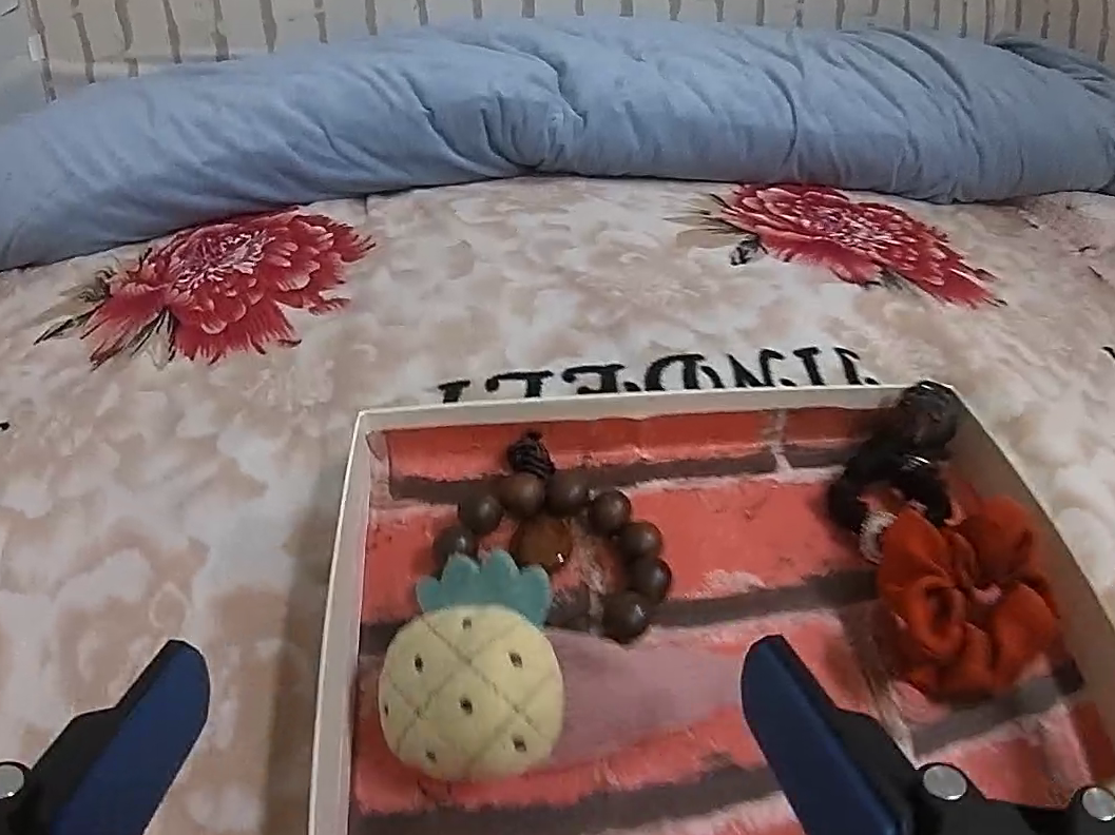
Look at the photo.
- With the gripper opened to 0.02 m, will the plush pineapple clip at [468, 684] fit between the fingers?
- no
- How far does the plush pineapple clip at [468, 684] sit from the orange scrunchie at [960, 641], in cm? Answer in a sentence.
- Measured in 3D, the distance from the orange scrunchie at [960, 641] to the plush pineapple clip at [468, 684] is 18.9 cm.
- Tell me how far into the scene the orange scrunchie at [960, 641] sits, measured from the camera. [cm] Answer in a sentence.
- From the viewpoint of this photo, the orange scrunchie at [960, 641] is 19.2 cm away.
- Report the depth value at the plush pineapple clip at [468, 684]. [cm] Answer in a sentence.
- The plush pineapple clip at [468, 684] sits 18.6 cm from the camera.
